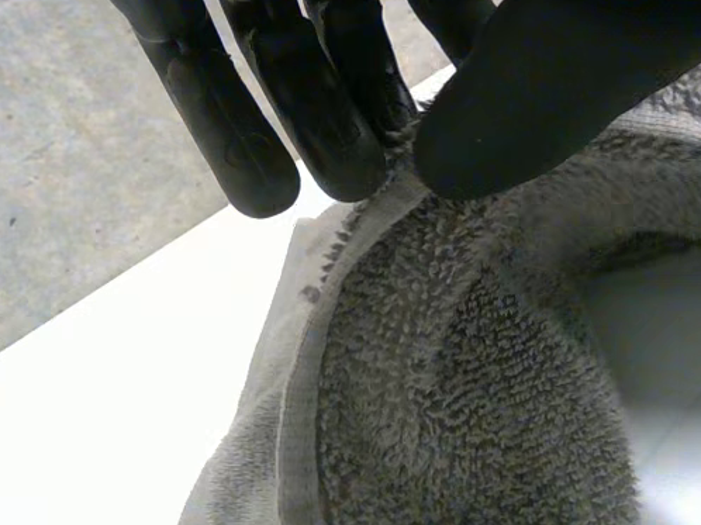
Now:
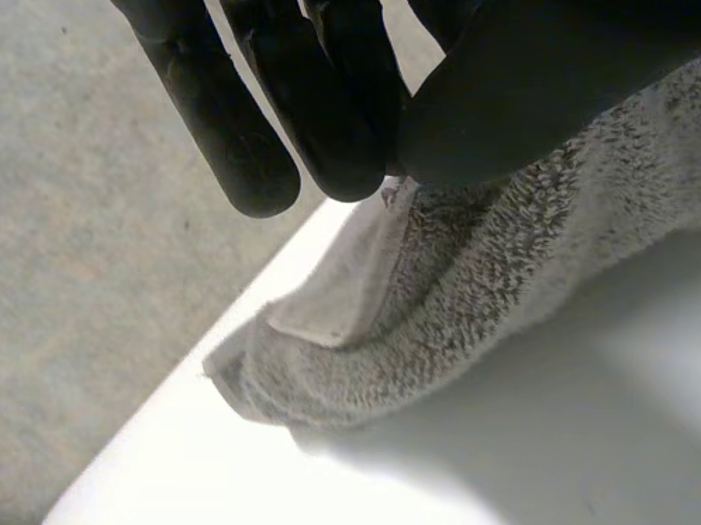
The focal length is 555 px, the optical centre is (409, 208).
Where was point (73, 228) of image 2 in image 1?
out of view
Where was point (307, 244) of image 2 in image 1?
[153, 273]
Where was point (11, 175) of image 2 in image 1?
out of view
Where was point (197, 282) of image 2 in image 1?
[7, 289]
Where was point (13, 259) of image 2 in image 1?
out of view
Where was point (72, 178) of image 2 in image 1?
out of view
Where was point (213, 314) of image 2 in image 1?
[15, 332]
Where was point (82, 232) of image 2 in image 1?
out of view
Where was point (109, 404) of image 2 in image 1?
out of view
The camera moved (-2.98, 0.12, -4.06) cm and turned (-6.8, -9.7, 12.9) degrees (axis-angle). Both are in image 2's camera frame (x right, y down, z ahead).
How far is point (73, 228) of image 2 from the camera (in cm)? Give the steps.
Match in image 1: out of view, so can't triangulate
Depth by eye ~ 57.6 cm
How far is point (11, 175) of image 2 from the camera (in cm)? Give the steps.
Match in image 1: out of view, so can't triangulate
Depth by eye ~ 54.7 cm
